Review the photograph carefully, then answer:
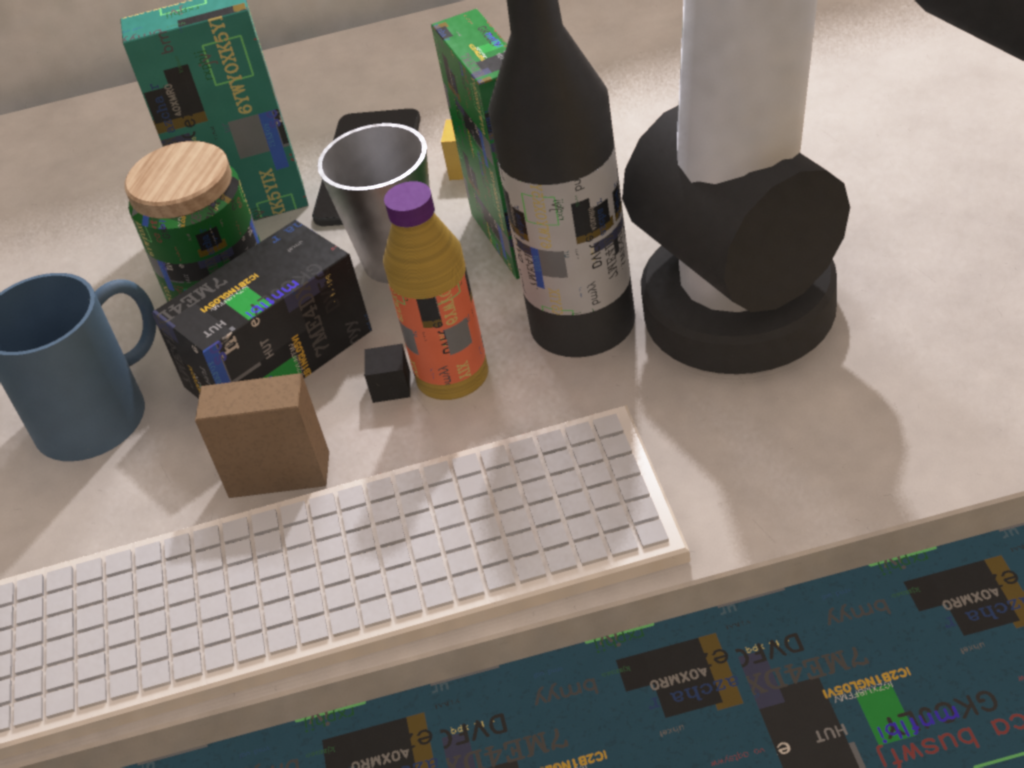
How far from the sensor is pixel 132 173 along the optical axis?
1.03 m

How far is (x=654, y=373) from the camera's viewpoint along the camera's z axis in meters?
0.98

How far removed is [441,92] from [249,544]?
0.52m

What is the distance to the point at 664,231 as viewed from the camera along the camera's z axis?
3.063 ft

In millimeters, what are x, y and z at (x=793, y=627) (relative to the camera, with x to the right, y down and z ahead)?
(361, 312, 1842)

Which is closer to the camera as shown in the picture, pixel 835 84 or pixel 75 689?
pixel 75 689

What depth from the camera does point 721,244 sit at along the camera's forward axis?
0.88m

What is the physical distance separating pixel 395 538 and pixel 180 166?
0.34 meters

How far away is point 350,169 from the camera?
42.50 inches

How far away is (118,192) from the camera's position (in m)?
1.23

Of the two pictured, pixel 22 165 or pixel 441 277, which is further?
pixel 22 165

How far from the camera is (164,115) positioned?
109.1cm

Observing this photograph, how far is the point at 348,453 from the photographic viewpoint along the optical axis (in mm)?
969

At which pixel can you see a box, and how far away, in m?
[266, 312], 0.974 m

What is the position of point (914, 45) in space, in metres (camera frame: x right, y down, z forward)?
(0.340, -0.286, 1.211)

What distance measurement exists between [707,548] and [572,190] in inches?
9.35

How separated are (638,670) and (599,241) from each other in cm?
100.9

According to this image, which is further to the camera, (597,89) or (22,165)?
(22,165)
